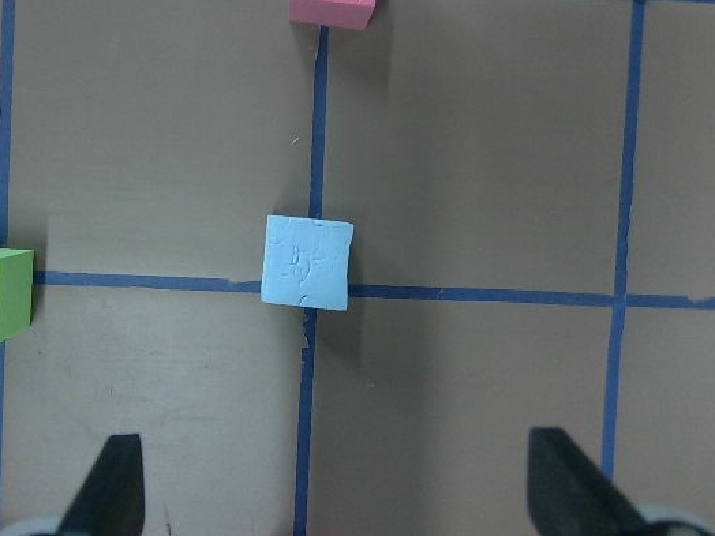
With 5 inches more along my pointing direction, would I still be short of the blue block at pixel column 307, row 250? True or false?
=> true
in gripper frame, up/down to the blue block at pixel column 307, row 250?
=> up: 0.2 inches
